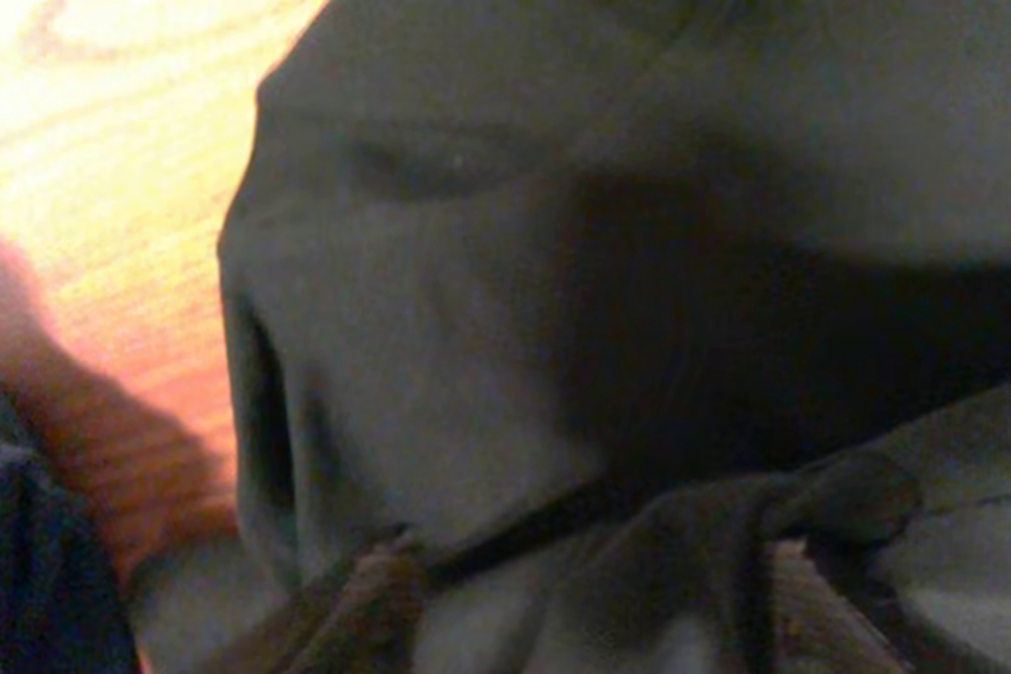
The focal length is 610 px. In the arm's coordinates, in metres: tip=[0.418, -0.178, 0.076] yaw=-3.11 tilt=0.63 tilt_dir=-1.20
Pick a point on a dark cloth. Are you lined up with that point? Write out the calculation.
Dark cloth: pixel (55, 609)
Where the gripper would land, going straight down: (654, 494)
Offset right in the picture: about -0.199 m
Offset up in the picture: about -0.044 m
Picture right, in the arm's axes = (cos(yaw), sin(yaw)) = (cos(-3.11), sin(-3.11)) = (-1.000, -0.032)
Picture up, in the arm's axes = (-sin(yaw), cos(yaw)) = (0.032, -1.000)
Move = offset right * picture right + offset up * picture up = -0.199 * (-1.000, -0.032) + (-0.044) * (0.032, -1.000) = (0.198, 0.050) m
New position = tip + move = (0.418, -0.178) + (0.198, 0.050) = (0.616, -0.128) m
Distance to move = sqrt(0.198^2 + 0.050^2) = 0.204 m
Lined up (within 0.02 m)? 0.204 >= 0.02, so no
